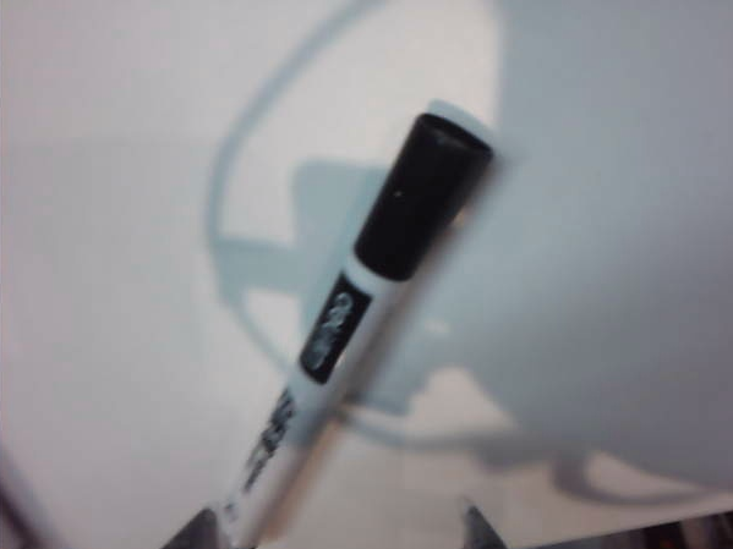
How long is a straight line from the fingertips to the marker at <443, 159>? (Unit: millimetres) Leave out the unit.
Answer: 64
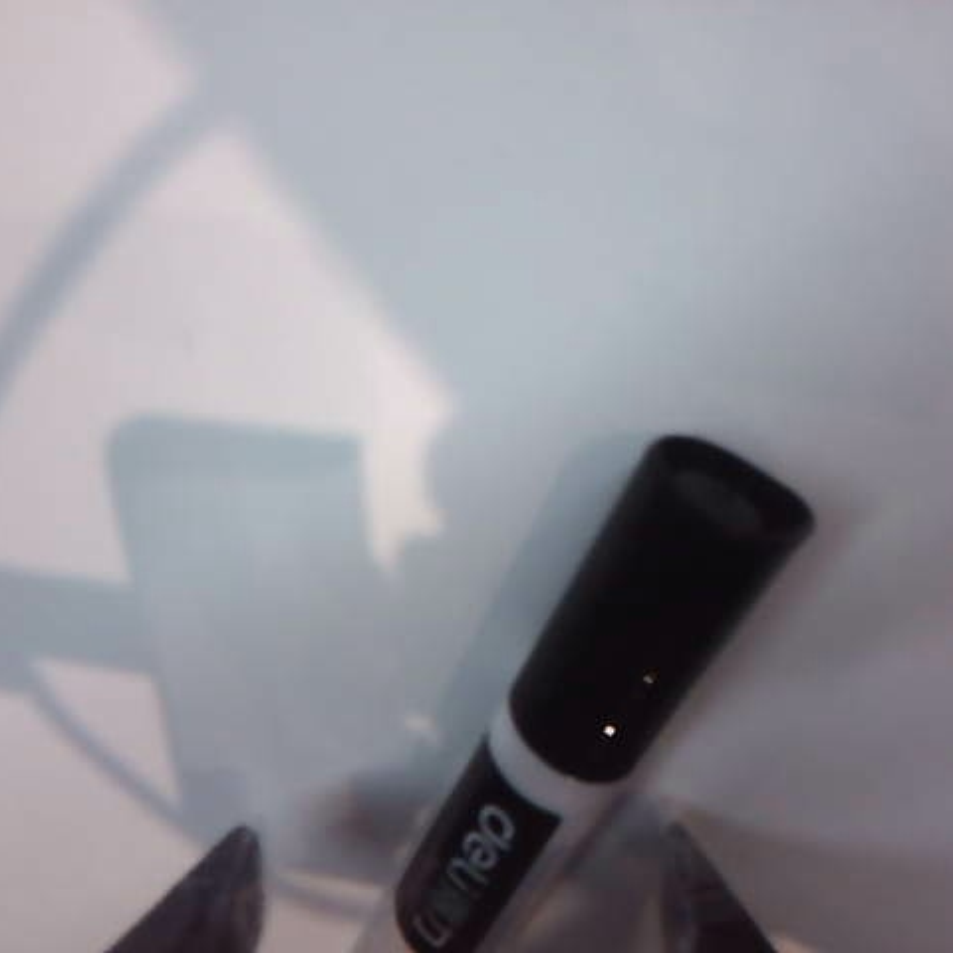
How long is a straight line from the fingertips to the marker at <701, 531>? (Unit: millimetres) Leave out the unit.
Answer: 44
